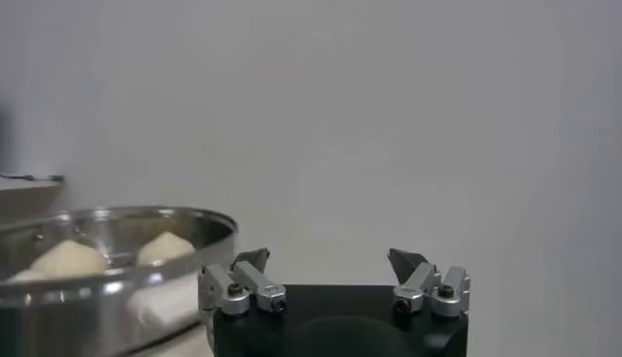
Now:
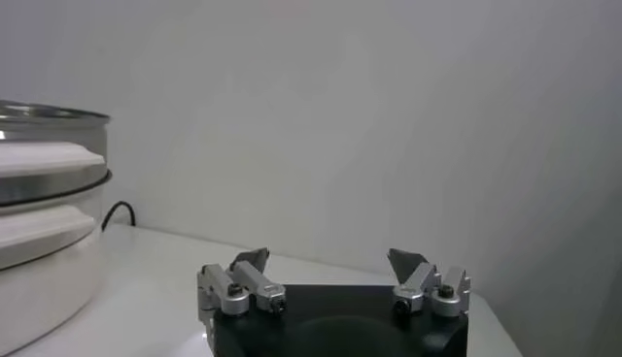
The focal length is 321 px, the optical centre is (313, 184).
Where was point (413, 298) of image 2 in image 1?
on the gripper
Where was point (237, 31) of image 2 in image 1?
[353, 115]
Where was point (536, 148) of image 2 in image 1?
out of view
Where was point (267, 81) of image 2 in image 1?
[386, 162]
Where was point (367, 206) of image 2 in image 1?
[515, 299]
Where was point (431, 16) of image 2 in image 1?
[585, 75]
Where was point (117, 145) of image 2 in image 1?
[242, 227]
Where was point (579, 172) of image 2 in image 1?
out of view
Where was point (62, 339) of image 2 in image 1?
out of view
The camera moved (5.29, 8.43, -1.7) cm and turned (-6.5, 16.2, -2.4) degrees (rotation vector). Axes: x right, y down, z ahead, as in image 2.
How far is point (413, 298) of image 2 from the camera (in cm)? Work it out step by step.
In image 1: it moves with the camera, so can't triangulate
Depth ≈ 14.9 cm
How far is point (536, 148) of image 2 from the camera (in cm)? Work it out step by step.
In image 1: out of view, so can't triangulate
Depth ≈ 51.9 cm
